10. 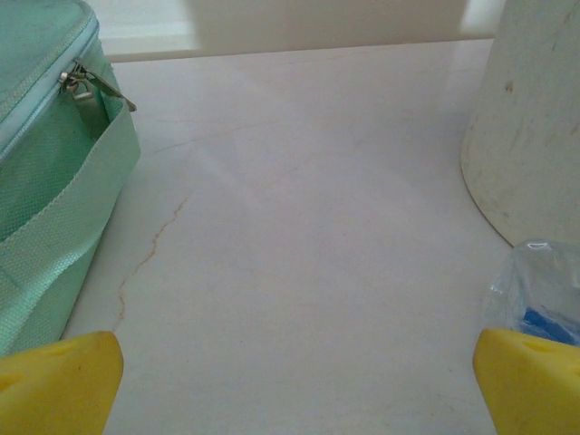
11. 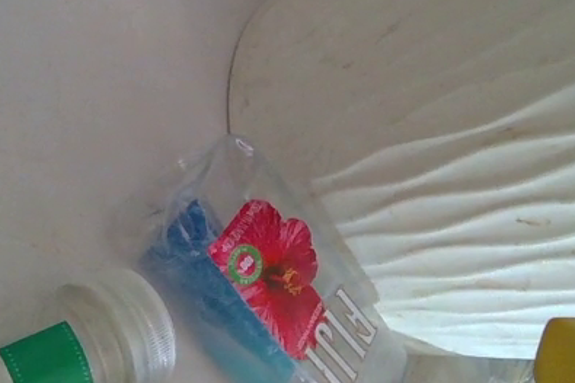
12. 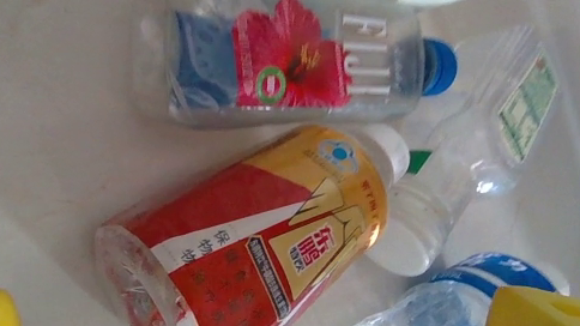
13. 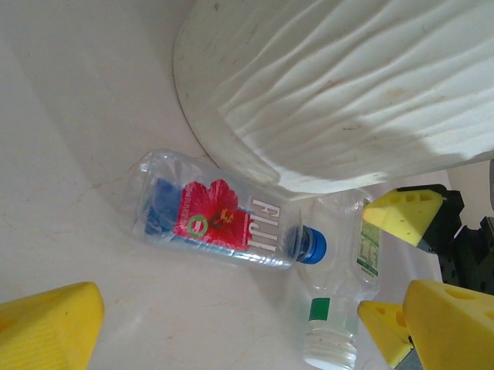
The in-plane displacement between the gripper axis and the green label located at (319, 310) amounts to 0.06 m to the right and 0.13 m down.
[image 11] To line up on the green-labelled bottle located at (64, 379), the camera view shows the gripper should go down.
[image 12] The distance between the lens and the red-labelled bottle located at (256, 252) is 0.14 m.
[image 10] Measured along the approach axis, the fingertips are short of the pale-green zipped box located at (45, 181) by 0.07 m.
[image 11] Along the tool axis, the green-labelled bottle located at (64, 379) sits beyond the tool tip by 0.03 m.
